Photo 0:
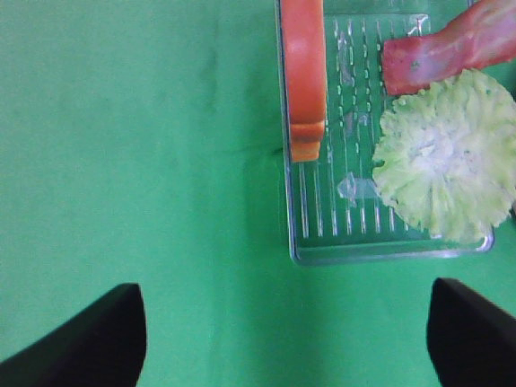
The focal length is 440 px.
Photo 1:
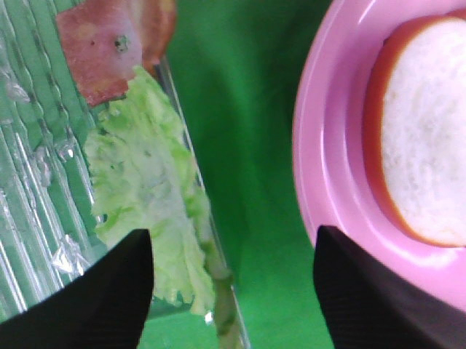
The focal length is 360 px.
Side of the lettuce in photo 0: right.
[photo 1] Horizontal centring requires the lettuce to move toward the right.
